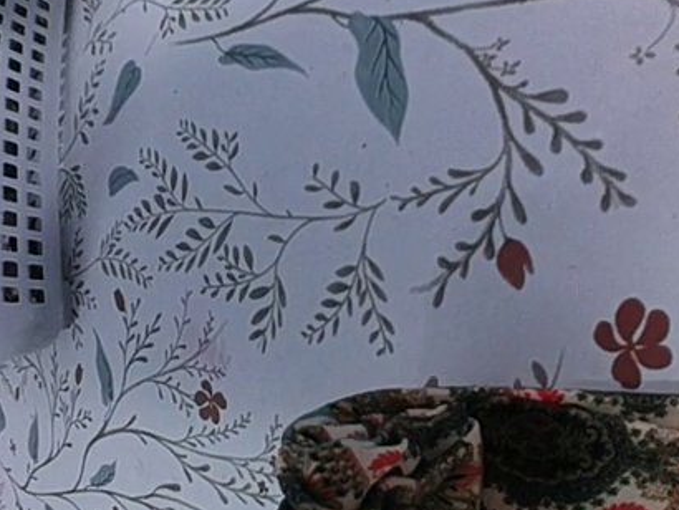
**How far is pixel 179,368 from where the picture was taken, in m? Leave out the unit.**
0.186

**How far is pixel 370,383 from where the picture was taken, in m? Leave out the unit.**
0.139

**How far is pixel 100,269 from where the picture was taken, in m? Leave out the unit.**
0.221

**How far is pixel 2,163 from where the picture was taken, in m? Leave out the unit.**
0.204

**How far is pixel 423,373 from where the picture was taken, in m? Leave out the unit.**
0.130

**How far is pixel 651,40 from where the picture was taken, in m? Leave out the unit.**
0.100

